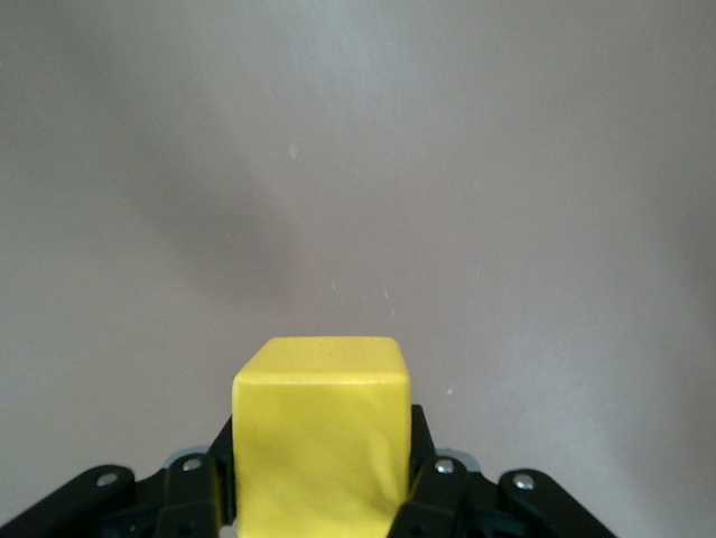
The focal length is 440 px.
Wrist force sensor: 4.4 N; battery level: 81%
> Am I right that the spot at pixel (167, 518) is closer to the camera than the cube near (319, 437), or not?
yes
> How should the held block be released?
Lower it until it rests on the surface, then open the fingers slowly.
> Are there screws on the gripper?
Yes, shiny metal ones.
> what is distance of the spot at pixel (584, 437) to the camera
No need to be exact.
12 inches
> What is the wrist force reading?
4.4 N
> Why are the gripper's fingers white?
They aren't white; they're black.
